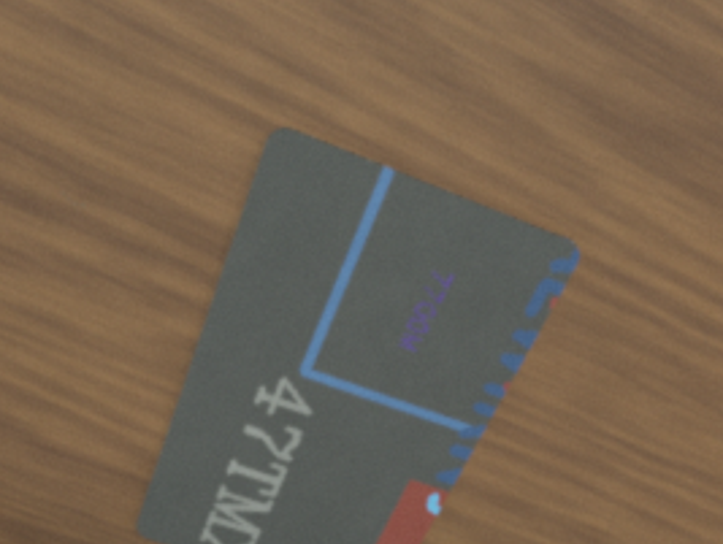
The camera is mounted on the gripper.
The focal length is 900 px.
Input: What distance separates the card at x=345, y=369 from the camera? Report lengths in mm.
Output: 158 mm
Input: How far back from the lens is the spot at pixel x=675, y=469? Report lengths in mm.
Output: 167 mm
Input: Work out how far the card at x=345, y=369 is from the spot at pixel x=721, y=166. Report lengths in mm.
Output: 69 mm
